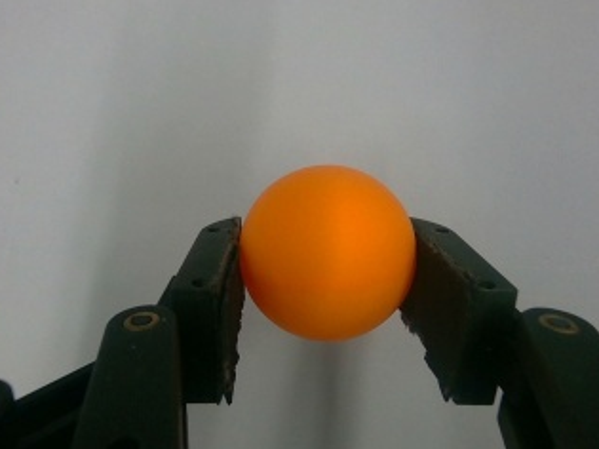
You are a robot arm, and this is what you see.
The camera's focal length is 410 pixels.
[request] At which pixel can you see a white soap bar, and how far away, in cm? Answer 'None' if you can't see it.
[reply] None
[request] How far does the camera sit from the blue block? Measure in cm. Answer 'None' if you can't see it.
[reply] None
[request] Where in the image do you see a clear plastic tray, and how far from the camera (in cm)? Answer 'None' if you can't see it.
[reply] None
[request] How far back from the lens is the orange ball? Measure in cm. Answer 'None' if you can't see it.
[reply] 7.4cm.
